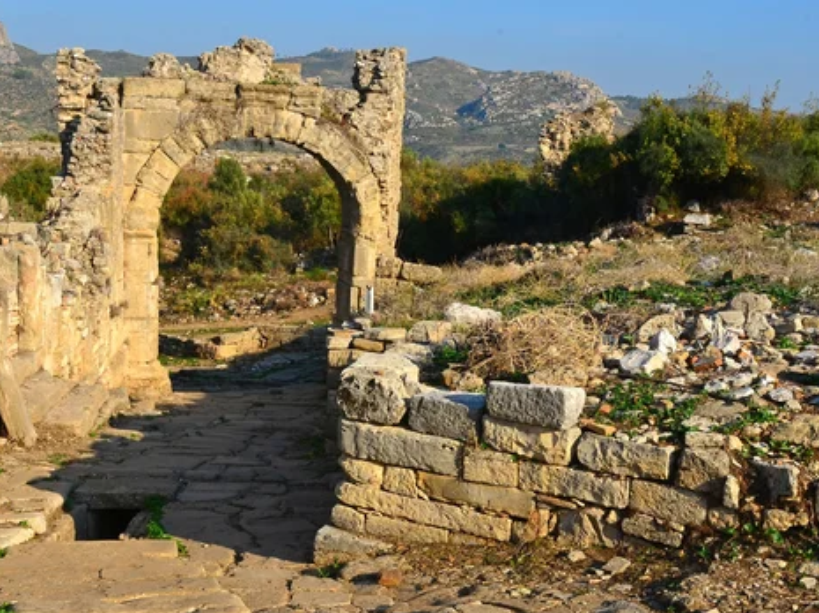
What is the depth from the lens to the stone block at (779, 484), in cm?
482.0
